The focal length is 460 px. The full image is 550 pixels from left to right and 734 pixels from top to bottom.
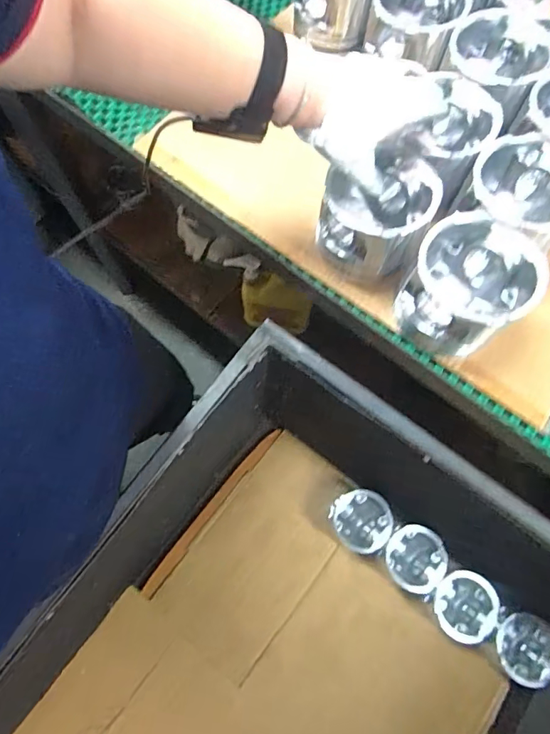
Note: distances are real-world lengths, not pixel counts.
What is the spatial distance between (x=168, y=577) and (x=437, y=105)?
3.282ft

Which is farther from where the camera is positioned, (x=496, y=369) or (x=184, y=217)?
(x=184, y=217)

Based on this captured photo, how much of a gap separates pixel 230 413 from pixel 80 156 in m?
0.69

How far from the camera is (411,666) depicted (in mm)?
1052

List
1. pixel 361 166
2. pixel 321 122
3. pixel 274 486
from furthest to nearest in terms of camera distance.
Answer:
1. pixel 274 486
2. pixel 361 166
3. pixel 321 122

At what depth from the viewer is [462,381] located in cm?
50.9

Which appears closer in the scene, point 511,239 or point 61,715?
point 511,239

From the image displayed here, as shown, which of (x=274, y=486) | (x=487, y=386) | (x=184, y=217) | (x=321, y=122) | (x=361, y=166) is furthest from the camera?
(x=274, y=486)

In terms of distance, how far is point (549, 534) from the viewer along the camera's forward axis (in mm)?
575

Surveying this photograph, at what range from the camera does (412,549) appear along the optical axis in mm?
1010

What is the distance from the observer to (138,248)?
109.9cm

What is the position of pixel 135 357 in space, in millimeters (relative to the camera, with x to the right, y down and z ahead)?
(-285, -19, 907)

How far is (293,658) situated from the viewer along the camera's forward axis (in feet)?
3.52

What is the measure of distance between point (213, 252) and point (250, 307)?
148 millimetres

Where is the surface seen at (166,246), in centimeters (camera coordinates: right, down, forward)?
(-27.0, -29.6, 109.7)

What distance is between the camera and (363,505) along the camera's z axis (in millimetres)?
1018

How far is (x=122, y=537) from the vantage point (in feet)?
3.17

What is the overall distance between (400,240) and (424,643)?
3.185 ft

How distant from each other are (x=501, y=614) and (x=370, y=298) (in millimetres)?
781

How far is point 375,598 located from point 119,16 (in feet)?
3.84

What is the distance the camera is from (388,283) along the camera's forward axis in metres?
0.53

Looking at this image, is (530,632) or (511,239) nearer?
(511,239)

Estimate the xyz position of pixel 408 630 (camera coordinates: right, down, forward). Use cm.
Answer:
(29.8, 59.4, 106.9)
